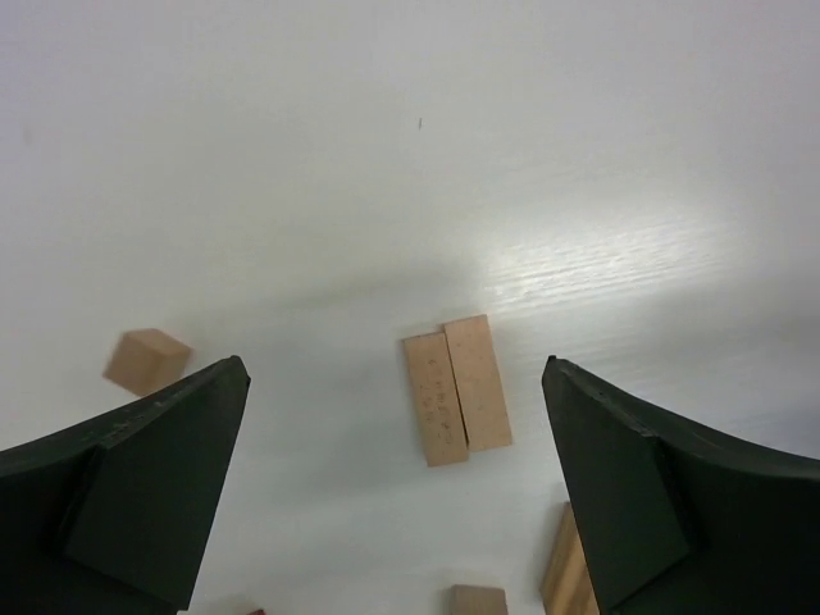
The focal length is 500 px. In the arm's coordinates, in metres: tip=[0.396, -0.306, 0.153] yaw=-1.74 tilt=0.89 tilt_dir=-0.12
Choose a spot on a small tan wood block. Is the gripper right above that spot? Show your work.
Small tan wood block: pixel (426, 351)
Going straight down, the gripper lands at: (419, 345)
Gap right in the image ≈ 0.004 m
Gap up in the image ≈ -0.003 m
Image right, in the arm's axes = (cos(yaw), sin(yaw)) = (cos(-1.74), sin(-1.74)) = (-0.168, -0.986)
Image up, in the arm's axes = (-sin(yaw), cos(yaw)) = (0.986, -0.168)
Move = gap right × image right + gap up × image up = 0.004 × (-0.168, -0.986) + (-0.003) × (0.986, -0.168) = (-0.004, -0.003) m
Target = tip + move = (0.396, -0.306) + (-0.004, -0.003) = (0.392, -0.309) m
Distance to move = √((-0.004)² + (-0.003)²) = 0.005 m
Lined up (within 0.02 m)? 0.005 < 0.02, so yes
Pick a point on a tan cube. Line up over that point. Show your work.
Tan cube: pixel (149, 359)
Going straight down, the gripper lands at: (419, 345)
Gap right in the image ≈ -0.152 m
Gap up in the image ≈ -0.006 m
Image right, in the arm's axes = (cos(yaw), sin(yaw)) = (cos(-1.74), sin(-1.74)) = (-0.168, -0.986)
Image up, in the arm's axes = (-sin(yaw), cos(yaw)) = (0.986, -0.168)
Move = gap right × image right + gap up × image up = -0.152 × (-0.168, -0.986) + (-0.006) × (0.986, -0.168) = (0.020, 0.151) m
Target = tip + move = (0.396, -0.306) + (0.020, 0.151) = (0.416, -0.155) m
Distance to move = √(0.020² + 0.151²) = 0.152 m
Lined up before moving (within 0.02 m)? 0.152 ≥ 0.02, so no
